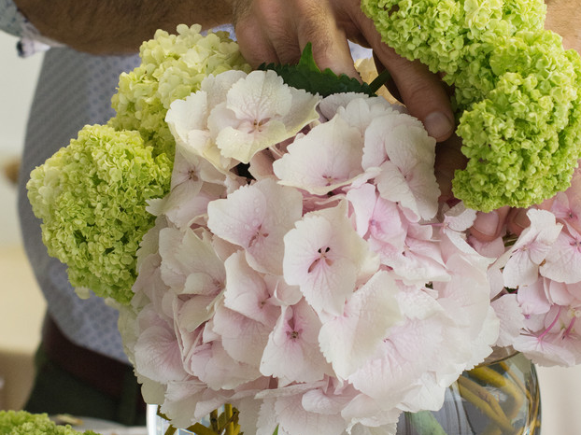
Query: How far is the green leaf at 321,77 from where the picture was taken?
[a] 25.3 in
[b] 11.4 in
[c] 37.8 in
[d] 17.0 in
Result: [a]
